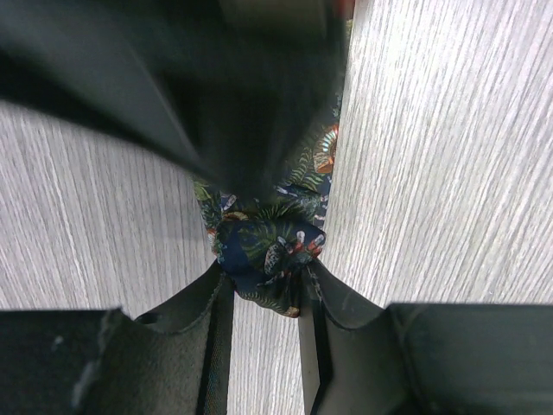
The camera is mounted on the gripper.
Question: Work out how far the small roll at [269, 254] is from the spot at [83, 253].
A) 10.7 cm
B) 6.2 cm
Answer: A)

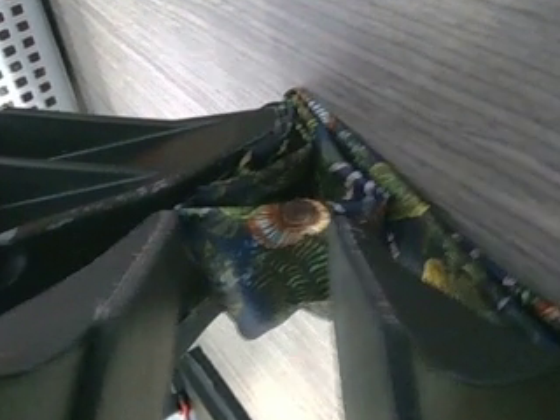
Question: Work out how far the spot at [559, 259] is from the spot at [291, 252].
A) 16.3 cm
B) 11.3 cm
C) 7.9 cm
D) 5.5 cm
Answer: D)

